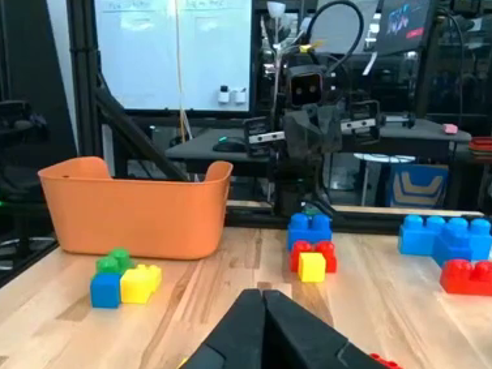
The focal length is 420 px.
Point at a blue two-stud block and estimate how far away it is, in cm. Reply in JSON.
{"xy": [416, 234], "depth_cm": 65.0}
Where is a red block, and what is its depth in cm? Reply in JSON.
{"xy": [469, 279], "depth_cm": 52.6}
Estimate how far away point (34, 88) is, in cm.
271.3
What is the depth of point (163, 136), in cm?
343.3
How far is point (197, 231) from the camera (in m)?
0.60
